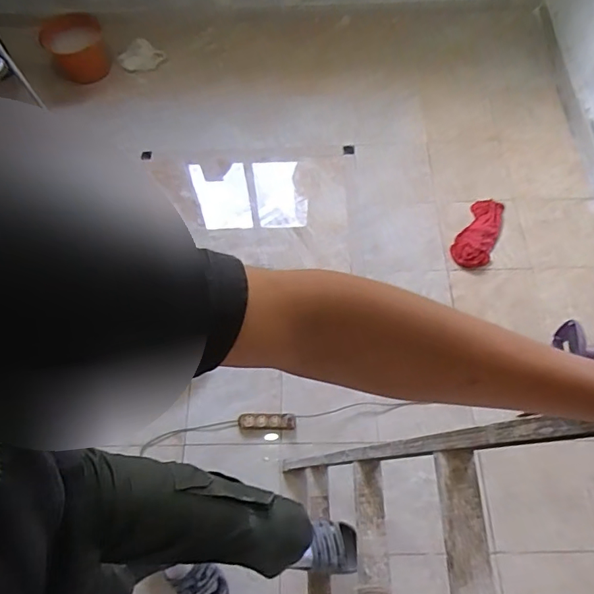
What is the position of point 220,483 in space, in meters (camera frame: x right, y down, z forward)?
(-0.110, 0.269, 0.677)

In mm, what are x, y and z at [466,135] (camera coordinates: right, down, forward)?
(652, -622, 1804)

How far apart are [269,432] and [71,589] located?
873 mm

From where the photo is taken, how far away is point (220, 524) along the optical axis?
63.3 cm

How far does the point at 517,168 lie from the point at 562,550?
1.24 m

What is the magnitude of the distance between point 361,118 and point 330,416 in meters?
1.17

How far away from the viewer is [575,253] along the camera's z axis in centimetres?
159.1

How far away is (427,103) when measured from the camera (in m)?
1.84

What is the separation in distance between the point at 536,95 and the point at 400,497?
5.186ft

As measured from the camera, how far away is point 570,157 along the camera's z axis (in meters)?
1.70

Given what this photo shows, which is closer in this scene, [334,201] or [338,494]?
[338,494]

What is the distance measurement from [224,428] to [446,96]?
1.52m

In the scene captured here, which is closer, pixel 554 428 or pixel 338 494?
pixel 554 428

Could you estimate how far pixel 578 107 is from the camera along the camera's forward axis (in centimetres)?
171.1

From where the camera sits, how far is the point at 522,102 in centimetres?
183.8

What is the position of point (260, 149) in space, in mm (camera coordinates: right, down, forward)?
(-152, -617, 1957)

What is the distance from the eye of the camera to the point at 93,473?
0.56 metres

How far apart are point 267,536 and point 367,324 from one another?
49.0 cm

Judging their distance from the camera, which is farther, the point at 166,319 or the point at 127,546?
the point at 127,546

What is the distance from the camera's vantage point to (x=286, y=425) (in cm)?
141.5

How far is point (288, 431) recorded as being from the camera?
141.2 centimetres

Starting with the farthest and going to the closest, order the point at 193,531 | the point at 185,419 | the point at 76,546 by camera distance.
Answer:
the point at 185,419, the point at 193,531, the point at 76,546

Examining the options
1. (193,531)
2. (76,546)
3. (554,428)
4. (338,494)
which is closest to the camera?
(554,428)
